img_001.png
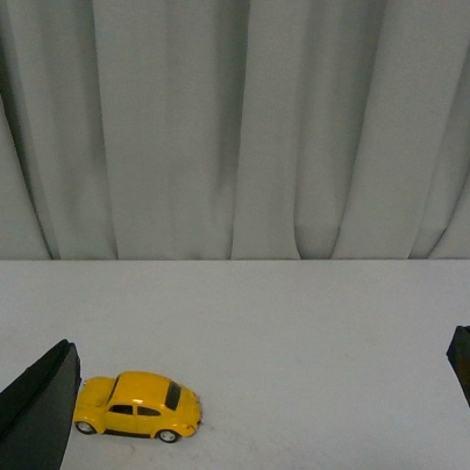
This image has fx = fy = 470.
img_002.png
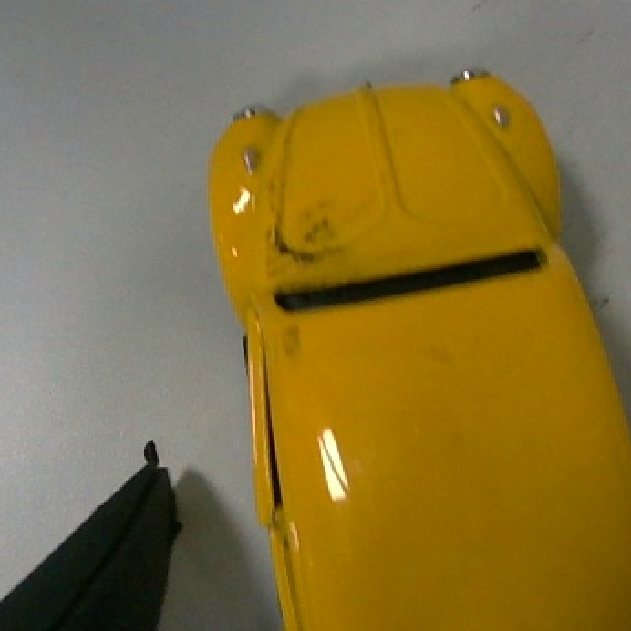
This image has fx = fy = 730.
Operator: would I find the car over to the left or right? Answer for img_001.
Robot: left
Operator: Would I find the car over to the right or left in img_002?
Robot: right
